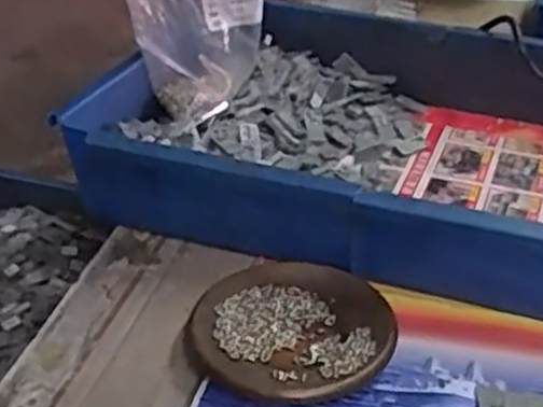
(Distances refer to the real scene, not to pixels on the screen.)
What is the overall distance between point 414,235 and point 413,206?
20 millimetres

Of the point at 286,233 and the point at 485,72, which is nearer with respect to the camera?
the point at 286,233

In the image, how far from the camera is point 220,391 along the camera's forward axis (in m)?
0.430

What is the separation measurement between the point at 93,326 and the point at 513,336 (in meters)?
0.250

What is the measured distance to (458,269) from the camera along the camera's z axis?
0.470 m

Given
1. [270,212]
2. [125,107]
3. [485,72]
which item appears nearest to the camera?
[270,212]

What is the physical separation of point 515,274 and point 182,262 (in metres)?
0.218

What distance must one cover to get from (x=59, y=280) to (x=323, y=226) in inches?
12.41

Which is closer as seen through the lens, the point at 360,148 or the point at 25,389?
the point at 25,389

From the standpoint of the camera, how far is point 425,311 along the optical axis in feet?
1.606

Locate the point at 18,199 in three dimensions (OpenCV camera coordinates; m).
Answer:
(-0.249, -0.003, 0.834)

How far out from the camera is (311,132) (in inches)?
25.54

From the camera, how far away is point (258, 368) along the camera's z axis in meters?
0.440

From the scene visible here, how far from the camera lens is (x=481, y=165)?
634 millimetres

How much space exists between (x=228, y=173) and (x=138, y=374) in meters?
0.128

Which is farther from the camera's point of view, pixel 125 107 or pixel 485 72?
pixel 485 72

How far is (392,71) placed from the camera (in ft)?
2.401

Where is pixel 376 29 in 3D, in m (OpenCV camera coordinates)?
(0.093, -0.154, 0.719)

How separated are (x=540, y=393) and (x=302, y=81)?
1.185ft

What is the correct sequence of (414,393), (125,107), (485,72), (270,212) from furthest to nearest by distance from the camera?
1. (485,72)
2. (125,107)
3. (270,212)
4. (414,393)

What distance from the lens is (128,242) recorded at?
56.4 centimetres

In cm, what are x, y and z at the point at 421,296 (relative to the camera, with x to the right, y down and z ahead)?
(9.4, 5.8, 49.8)

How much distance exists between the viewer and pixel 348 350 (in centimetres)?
44.8
